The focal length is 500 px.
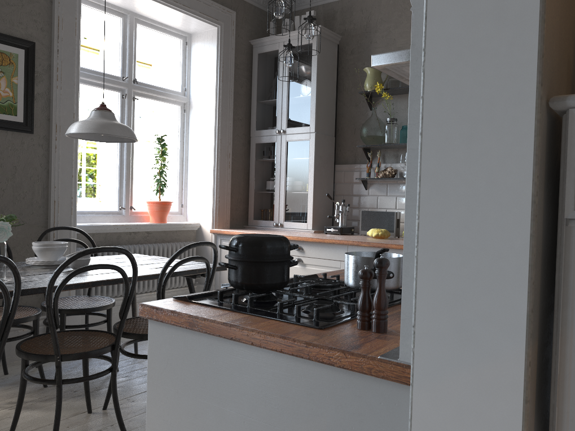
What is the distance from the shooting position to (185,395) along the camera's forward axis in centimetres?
121

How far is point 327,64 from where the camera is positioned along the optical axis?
15.5 feet

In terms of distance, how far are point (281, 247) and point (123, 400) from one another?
1975mm

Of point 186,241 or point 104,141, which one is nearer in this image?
point 104,141

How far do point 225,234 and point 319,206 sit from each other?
902 mm

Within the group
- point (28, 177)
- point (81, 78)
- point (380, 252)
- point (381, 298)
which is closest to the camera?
point (381, 298)

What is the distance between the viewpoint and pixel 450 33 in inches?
29.9

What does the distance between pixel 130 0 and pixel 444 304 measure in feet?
13.9

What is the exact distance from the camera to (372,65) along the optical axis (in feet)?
6.91

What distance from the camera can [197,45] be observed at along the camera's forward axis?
4933mm

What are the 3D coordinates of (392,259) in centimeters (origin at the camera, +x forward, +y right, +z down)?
(139, 29, 12)

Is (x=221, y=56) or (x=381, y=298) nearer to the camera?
(x=381, y=298)

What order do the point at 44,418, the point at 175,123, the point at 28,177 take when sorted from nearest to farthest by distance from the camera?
the point at 44,418, the point at 28,177, the point at 175,123

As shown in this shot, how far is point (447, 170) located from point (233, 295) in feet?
2.34

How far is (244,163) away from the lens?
5134mm

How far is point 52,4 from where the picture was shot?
11.6 ft

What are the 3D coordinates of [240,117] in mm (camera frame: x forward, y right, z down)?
(5055, -475, -986)

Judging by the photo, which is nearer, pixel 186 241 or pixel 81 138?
pixel 81 138

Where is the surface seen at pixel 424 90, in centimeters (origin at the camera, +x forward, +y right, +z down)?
(79, 22, -20)

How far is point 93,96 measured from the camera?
8.10 meters

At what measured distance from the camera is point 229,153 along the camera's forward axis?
491cm

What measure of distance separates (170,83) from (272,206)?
531 cm

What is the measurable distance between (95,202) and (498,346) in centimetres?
823
